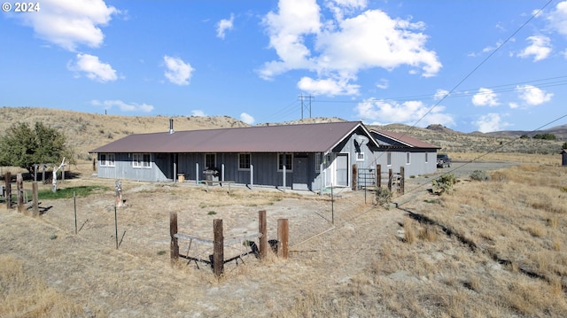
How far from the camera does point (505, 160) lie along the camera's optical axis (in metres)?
50.6

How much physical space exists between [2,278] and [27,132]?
24.4 metres

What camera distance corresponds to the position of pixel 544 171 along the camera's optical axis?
95.6ft

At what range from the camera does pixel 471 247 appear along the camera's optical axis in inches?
367

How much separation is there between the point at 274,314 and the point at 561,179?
25.0 m

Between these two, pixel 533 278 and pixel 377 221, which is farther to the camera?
pixel 377 221

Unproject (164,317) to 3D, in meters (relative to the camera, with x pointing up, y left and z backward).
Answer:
(-2.60, 1.95, -5.77)

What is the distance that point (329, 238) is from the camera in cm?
1031

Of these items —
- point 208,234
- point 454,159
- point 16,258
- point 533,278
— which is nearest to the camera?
point 533,278

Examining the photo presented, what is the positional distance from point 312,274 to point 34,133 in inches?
1126

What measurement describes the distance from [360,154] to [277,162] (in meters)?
5.67

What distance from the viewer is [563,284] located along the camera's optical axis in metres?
6.84

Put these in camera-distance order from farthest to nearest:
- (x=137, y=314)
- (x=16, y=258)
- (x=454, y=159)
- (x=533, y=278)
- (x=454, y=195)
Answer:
(x=454, y=159), (x=454, y=195), (x=16, y=258), (x=533, y=278), (x=137, y=314)

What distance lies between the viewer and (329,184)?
20.8 metres

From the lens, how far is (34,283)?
7.09 m

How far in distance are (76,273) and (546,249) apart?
11.4 meters

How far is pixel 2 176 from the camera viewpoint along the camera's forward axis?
30.2 meters

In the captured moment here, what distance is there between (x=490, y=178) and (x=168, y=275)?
2332cm

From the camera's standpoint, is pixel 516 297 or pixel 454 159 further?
pixel 454 159

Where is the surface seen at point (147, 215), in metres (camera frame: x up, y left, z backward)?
(-2.26, 5.43, -14.05)

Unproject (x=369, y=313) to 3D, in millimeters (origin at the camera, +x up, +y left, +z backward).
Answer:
(-2571, -1441, -5871)

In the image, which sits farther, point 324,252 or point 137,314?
point 324,252

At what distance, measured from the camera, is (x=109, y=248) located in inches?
376
